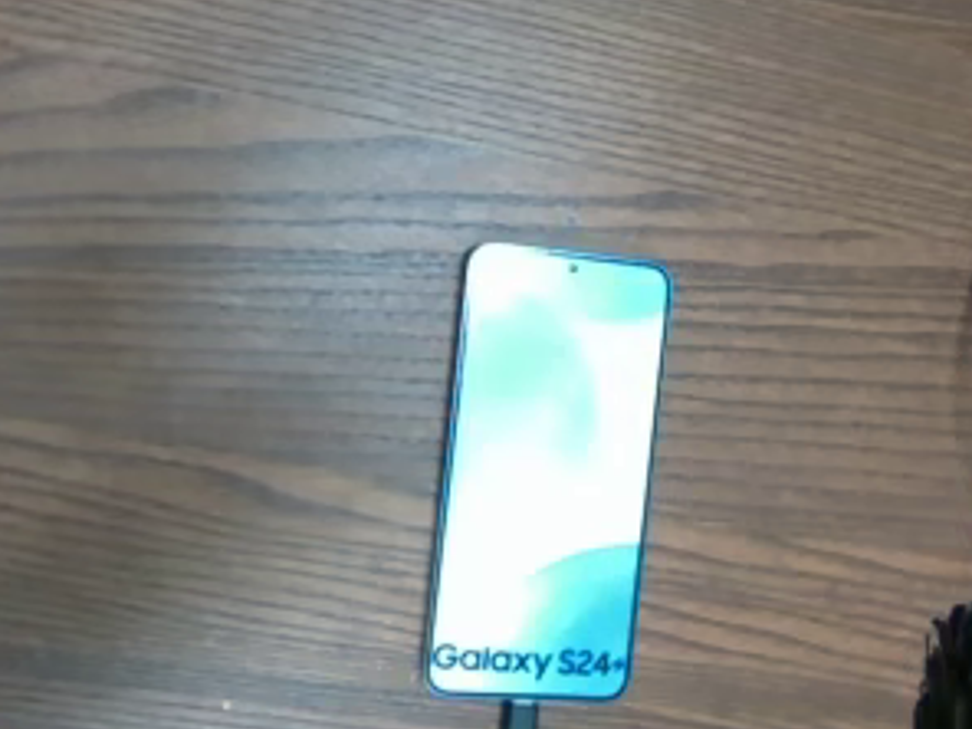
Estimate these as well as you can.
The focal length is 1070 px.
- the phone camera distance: 377 mm
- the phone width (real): 75 mm
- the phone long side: 156 mm
